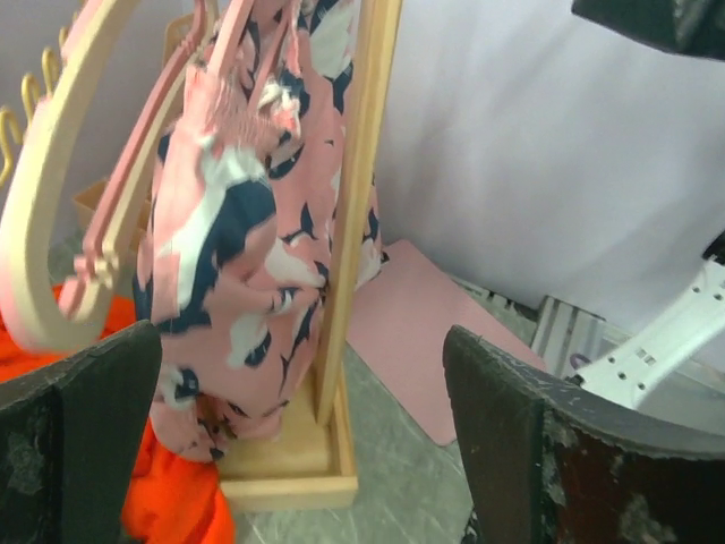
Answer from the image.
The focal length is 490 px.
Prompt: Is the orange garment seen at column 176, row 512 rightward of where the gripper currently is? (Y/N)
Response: N

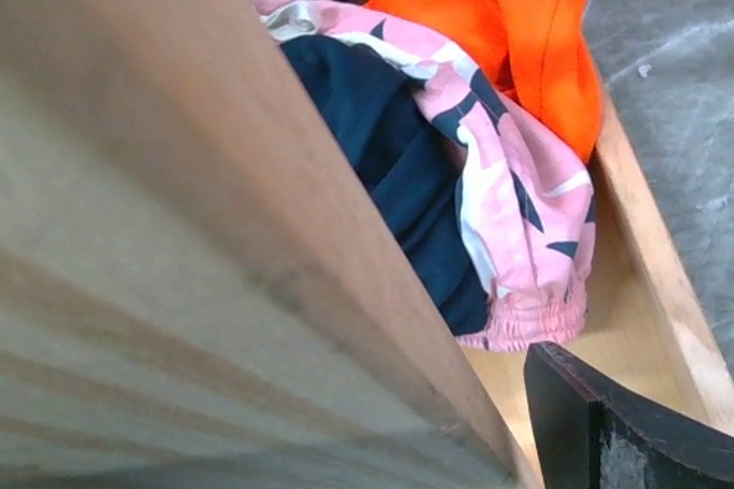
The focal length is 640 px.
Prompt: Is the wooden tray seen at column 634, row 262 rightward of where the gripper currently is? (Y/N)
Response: Y

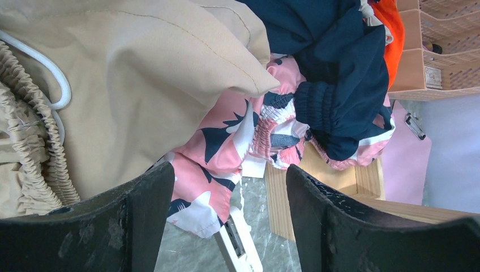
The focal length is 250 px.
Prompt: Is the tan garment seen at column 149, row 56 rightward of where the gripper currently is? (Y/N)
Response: N

